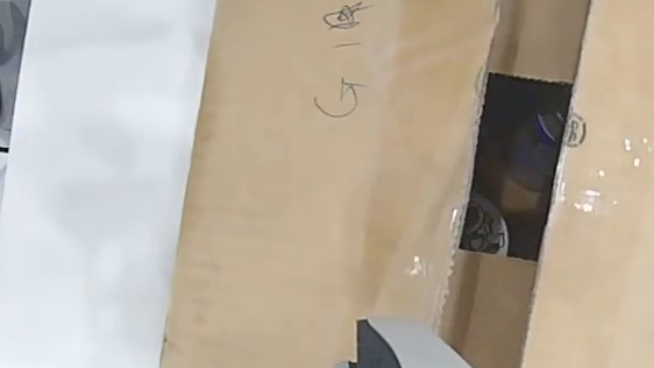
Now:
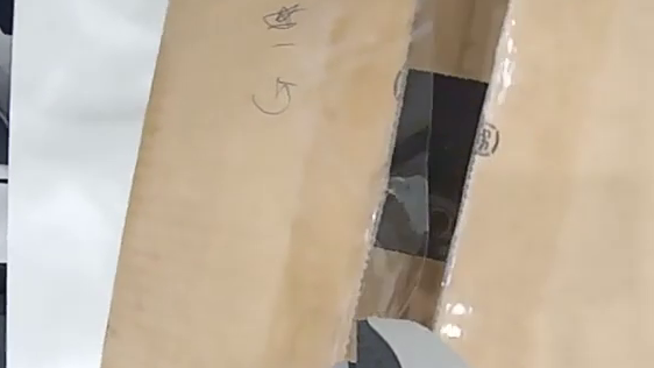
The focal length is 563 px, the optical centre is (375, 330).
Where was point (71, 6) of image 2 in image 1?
[96, 0]
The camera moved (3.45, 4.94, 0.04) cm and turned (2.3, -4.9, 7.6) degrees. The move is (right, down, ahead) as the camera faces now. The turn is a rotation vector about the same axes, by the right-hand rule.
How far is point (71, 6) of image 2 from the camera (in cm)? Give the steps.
Match in image 1: (96, 0)
Lens distortion: too large to triangulate
Estimated depth ≈ 38.5 cm
